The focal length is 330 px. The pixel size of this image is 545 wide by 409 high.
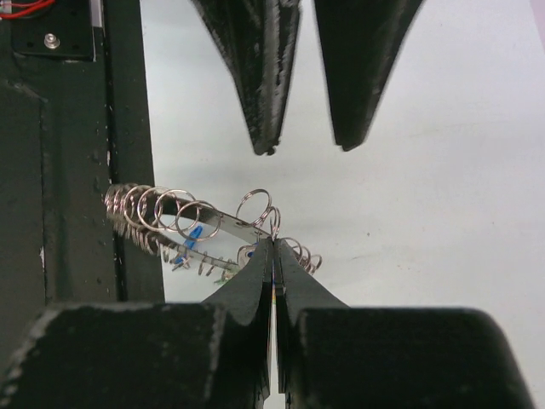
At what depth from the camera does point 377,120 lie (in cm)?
45.8

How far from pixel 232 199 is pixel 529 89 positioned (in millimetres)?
563

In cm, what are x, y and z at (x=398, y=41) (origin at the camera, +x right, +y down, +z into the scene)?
(3.8, -5.2, 10.3)

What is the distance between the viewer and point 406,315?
34 mm

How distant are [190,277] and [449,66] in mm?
502

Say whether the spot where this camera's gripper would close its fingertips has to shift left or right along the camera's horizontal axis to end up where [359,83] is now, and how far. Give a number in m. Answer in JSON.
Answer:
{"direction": "right", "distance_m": 0.029}

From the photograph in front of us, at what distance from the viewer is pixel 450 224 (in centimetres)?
46.1

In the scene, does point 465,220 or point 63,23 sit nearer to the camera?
point 63,23

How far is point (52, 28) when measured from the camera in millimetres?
343

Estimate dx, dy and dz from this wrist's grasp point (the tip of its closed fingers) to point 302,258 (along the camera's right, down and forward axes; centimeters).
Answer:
(3.1, 4.1, 22.6)

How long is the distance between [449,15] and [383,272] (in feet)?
1.48

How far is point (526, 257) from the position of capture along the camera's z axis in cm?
49.0

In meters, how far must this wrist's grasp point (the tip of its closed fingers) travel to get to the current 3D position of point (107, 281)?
0.24

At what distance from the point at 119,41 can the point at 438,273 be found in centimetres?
48.2

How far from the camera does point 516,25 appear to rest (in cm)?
59.9

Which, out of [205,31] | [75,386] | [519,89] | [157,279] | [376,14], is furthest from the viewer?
[519,89]

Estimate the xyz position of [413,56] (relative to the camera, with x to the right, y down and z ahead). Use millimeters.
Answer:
(209, -230, 504)

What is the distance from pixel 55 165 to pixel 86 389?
0.36m

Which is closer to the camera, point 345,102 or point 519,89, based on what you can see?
point 345,102

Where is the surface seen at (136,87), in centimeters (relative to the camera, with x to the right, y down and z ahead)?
(-15.5, -13.3, 36.6)

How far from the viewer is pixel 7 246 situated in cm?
29.6

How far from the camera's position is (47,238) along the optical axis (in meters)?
0.31

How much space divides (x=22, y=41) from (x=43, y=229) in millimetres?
193

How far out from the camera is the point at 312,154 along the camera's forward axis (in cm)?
41.6

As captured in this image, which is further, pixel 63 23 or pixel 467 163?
pixel 467 163

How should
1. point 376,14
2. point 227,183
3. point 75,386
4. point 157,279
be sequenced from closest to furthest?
point 75,386 < point 376,14 < point 157,279 < point 227,183

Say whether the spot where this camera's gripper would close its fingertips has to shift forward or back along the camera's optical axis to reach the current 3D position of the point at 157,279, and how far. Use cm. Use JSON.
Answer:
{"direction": "forward", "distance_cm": 18.4}
